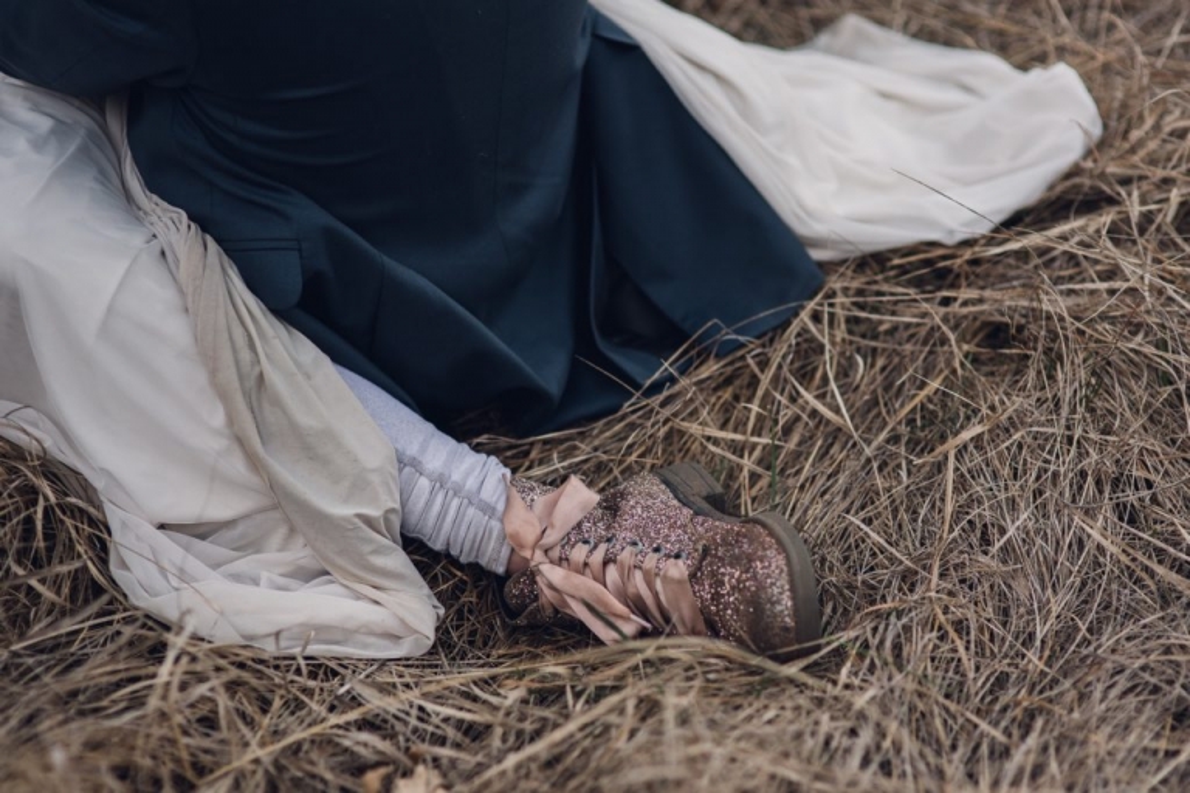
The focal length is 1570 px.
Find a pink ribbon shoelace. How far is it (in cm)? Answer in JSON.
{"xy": [600, 576], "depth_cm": 106.6}
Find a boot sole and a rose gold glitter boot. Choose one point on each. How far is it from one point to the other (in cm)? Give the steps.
Boot sole: at (777, 525), depth ≈ 101.5 cm
Rose gold glitter boot: at (662, 562), depth ≈ 105.1 cm
Gap across the image ≈ 7.8 cm
Depth gap = 105.1 - 101.5 = 3.6 cm
Total distance = √(gap across the image² + depth gap²) = √(7.8² + 3.6²) = 8.6 cm
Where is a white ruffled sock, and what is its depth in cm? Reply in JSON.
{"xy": [442, 482], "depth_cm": 108.9}
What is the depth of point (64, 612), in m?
1.05
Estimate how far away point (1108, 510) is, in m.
1.09
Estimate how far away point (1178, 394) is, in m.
1.15
